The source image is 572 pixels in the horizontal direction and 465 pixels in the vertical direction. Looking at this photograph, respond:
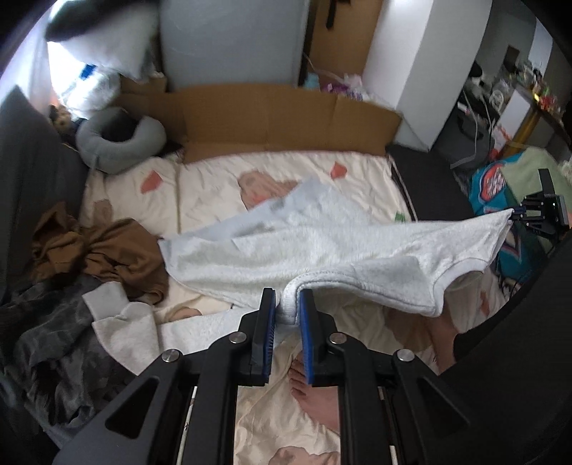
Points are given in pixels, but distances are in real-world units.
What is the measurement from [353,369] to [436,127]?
2.863 feet

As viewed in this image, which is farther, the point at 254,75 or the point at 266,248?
the point at 254,75

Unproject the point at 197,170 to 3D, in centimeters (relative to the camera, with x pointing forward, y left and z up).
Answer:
(59.7, 26.7, 21.0)

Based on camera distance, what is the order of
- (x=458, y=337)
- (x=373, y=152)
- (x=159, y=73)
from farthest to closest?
(x=373, y=152) → (x=159, y=73) → (x=458, y=337)

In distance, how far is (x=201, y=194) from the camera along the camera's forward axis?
547 mm

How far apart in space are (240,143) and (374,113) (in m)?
0.471

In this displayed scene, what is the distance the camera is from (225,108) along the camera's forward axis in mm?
610

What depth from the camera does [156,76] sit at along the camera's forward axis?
0.449 meters

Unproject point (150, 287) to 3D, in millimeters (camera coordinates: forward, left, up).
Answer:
(392, 286, -99)

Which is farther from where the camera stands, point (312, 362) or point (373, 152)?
point (373, 152)

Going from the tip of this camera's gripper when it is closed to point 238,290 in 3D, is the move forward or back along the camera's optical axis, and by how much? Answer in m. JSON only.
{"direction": "forward", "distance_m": 0.289}

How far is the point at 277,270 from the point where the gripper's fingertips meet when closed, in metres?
0.309

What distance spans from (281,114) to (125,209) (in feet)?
1.790

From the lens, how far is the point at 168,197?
20.06 inches

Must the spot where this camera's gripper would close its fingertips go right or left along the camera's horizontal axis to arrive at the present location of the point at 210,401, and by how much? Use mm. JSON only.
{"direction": "left", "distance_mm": 21}

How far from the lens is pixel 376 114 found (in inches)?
22.87

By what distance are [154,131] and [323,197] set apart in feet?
1.807

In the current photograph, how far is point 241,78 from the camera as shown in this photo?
542 mm

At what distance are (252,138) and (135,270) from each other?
0.571 m

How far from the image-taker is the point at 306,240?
46.3 centimetres

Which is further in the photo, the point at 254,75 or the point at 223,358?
the point at 254,75

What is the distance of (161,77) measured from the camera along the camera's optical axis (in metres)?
0.460

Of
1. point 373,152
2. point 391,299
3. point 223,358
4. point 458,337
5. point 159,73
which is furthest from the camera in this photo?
point 373,152

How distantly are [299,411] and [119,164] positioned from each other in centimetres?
72.0

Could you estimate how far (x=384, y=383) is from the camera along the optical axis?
60 millimetres

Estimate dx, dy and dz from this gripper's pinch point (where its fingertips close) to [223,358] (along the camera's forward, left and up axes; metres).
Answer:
(-0.064, 0.021, -0.006)

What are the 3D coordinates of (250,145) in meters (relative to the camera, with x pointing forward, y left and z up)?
(0.715, 0.128, 0.334)
